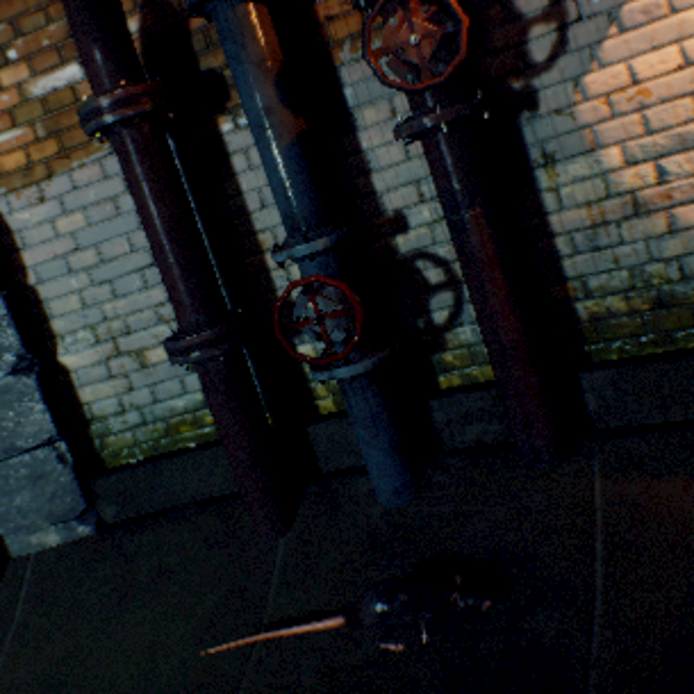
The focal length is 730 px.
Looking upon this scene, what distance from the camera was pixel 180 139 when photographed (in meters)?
3.22

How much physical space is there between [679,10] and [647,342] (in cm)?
120

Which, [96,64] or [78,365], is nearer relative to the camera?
[96,64]

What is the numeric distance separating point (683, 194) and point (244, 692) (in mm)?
2332

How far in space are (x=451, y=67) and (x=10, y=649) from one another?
3.04m

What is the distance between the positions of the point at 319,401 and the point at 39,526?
152 cm

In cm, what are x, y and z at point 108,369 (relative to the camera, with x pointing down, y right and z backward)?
(9, -118, -363)

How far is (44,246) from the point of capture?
350 centimetres

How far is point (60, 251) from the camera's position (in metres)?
3.49

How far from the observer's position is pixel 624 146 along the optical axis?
102 inches

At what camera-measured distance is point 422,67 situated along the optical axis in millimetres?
2255

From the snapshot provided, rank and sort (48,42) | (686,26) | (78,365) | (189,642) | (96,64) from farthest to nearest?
1. (78,365)
2. (48,42)
3. (189,642)
4. (96,64)
5. (686,26)

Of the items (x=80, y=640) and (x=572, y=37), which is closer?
(x=572, y=37)

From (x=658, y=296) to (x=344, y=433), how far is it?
1443mm

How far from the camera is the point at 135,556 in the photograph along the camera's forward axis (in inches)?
137

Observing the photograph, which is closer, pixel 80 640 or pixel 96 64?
pixel 96 64

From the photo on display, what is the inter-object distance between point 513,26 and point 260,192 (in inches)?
50.0

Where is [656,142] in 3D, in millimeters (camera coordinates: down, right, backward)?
(-739, 1104, -2533)

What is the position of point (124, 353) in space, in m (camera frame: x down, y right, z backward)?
(0.02, -1.10, -3.60)

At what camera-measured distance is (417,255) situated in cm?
306

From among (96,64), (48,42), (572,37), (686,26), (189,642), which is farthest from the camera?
(48,42)

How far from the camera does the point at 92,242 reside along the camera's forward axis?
11.3ft

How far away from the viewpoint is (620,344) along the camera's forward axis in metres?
2.86
